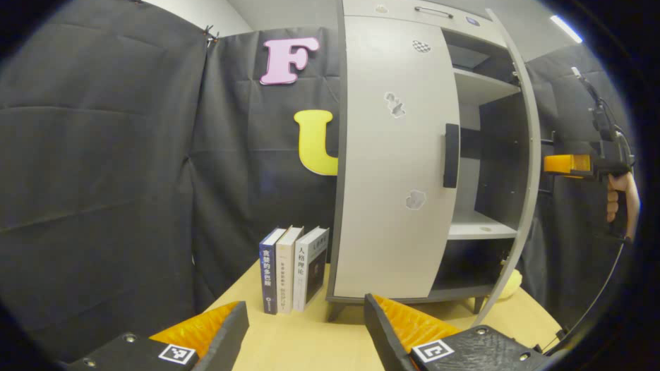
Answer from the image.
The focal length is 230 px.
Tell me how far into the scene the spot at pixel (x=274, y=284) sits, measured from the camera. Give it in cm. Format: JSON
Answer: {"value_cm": 59.2}
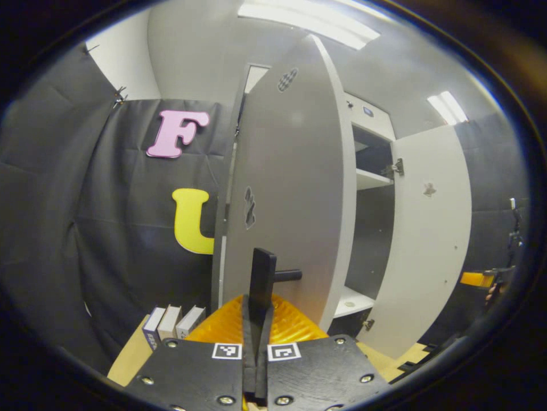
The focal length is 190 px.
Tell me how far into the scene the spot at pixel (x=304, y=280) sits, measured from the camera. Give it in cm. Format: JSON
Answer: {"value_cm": 11.6}
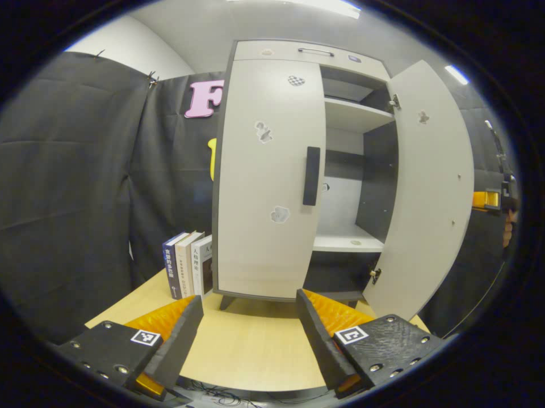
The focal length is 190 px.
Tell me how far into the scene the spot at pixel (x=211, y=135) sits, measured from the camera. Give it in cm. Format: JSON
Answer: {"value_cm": 95.1}
